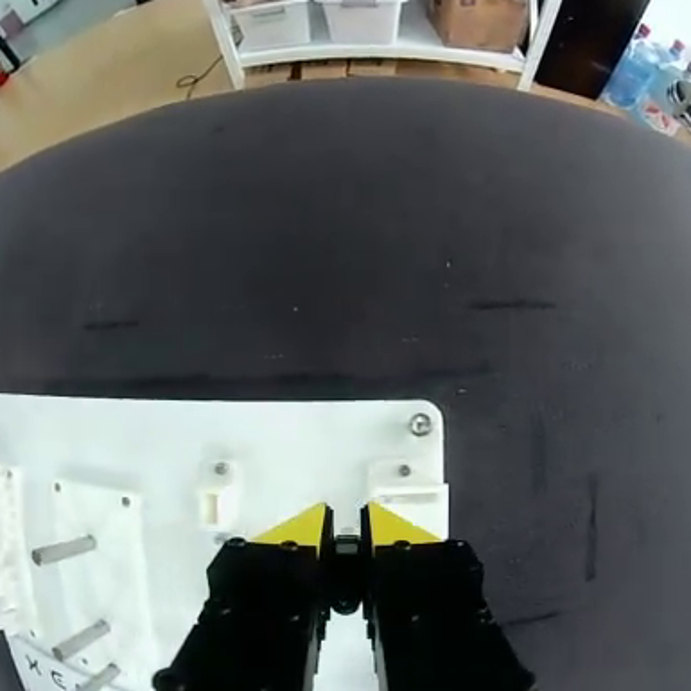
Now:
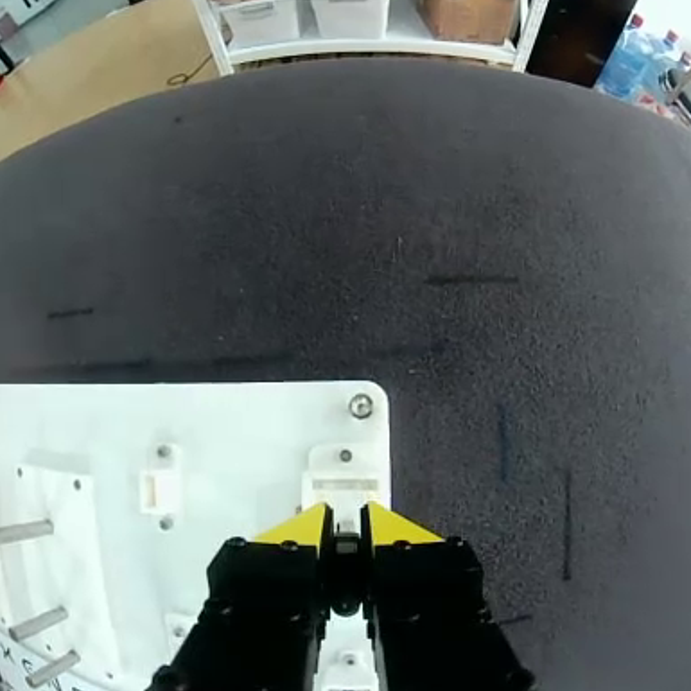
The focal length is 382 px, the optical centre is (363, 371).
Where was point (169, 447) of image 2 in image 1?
[227, 464]
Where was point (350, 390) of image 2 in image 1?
[409, 409]
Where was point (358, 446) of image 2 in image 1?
[417, 461]
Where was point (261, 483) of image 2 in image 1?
[319, 498]
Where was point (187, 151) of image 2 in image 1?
[226, 164]
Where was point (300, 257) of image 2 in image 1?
[350, 278]
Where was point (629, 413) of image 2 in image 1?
[648, 427]
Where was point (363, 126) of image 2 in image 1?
[404, 147]
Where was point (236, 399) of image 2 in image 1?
[293, 417]
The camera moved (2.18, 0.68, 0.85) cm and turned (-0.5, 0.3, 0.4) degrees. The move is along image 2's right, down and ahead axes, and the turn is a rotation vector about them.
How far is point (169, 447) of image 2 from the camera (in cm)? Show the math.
In image 1: (227, 464)
Lens distortion: too large to triangulate
Depth by eye ≈ 14.4 cm
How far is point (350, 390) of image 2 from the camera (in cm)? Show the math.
In image 1: (409, 409)
Lens distortion: small
With the camera's turn undone = (409, 409) rotated by (0.5, -0.3, -0.4) degrees = (407, 405)
Shift in x = 407 − 350 = 57 px
Pixels from centre = 407 − 363 = 44 px
Depth = (focal length × move right − pixels from centre × move ahead) / shift = (382 × 2.18 − 44 × 0.85) / 57 = (832.76 − 37.4) / 57 = 795.36 / 57 = 14.0 cm
